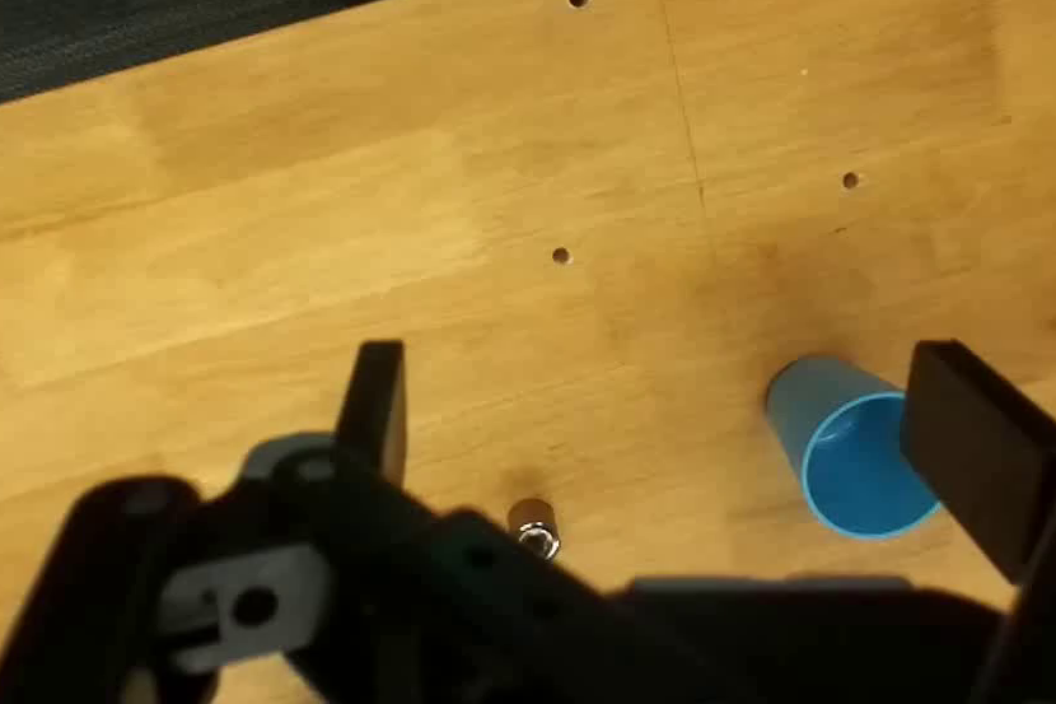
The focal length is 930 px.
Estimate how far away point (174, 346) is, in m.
0.51
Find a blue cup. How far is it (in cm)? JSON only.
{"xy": [854, 461], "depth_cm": 50.9}
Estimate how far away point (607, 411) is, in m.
0.53
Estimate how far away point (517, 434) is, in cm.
52.9
